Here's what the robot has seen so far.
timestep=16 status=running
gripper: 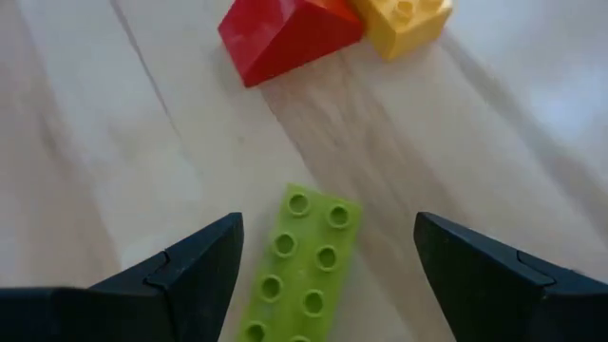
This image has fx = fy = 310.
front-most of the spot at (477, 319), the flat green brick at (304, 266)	spot at (477, 319)
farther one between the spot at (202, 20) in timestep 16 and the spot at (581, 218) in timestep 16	spot at (202, 20) in timestep 16
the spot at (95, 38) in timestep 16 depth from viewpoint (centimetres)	15.7
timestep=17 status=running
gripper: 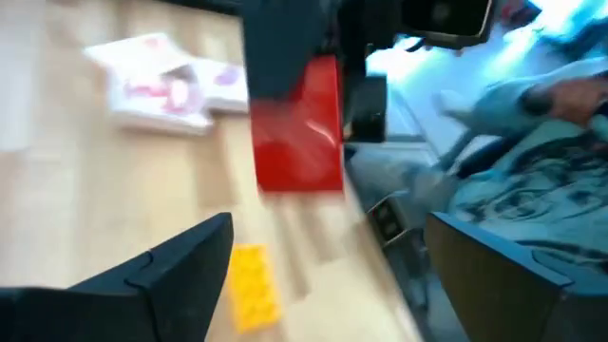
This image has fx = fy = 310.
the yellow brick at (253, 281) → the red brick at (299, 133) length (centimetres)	17.6
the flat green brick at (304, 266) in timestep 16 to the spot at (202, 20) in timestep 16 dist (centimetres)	13.5
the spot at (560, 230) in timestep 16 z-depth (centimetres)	13.1
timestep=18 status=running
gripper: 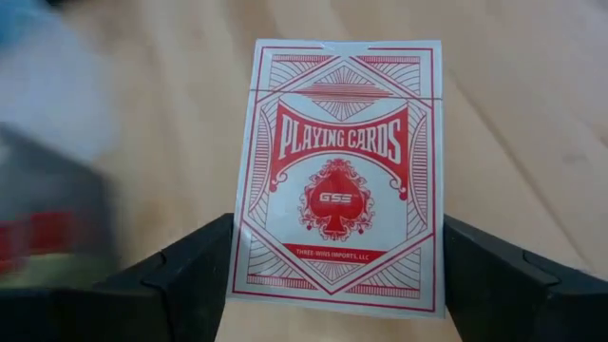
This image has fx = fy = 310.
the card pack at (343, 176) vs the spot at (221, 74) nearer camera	card pack at (343, 176)
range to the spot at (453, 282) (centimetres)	8.6
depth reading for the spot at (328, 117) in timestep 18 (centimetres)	10.4
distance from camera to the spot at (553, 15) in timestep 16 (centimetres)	16.3
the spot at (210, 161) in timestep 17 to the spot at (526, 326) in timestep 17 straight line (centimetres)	30.2
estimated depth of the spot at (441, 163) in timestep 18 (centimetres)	9.7
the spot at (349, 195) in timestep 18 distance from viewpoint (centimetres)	9.8
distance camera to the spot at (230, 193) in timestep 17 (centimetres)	31.1
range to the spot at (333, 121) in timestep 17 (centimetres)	10.4
